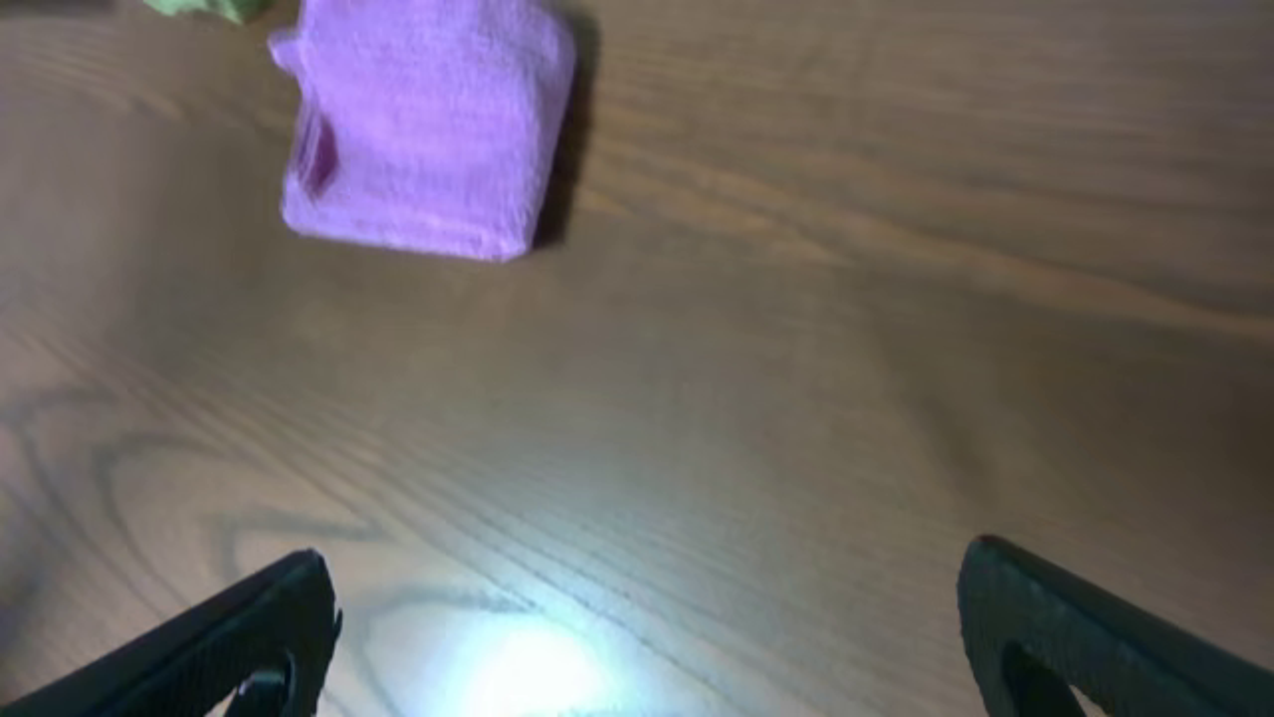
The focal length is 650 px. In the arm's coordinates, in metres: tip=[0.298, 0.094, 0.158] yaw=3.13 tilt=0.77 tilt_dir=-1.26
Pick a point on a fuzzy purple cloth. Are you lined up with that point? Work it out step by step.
Fuzzy purple cloth: at (430, 76)
Spot straight below the gripper: (759, 570)
Gap right in the picture ~ -0.135 m
Gap up in the picture ~ 0.216 m
Picture right, in the arm's axes = (cos(yaw), sin(yaw)) = (cos(3.13), sin(3.13)) = (-1.000, 0.012)
Picture up, in the arm's axes = (-sin(yaw), cos(yaw)) = (-0.012, -1.000)
Move = gap right * picture right + gap up * picture up = -0.135 * (-1.000, 0.012) + 0.216 * (-0.012, -1.000) = (0.132, -0.218) m
New position = tip + move = (0.298, 0.094) + (0.132, -0.218) = (0.430, -0.124) m
Length of the move = sqrt(0.132**2 + (-0.218)**2) = 0.255 m
Lined up (within 0.02 m)? 0.255 >= 0.02, so no
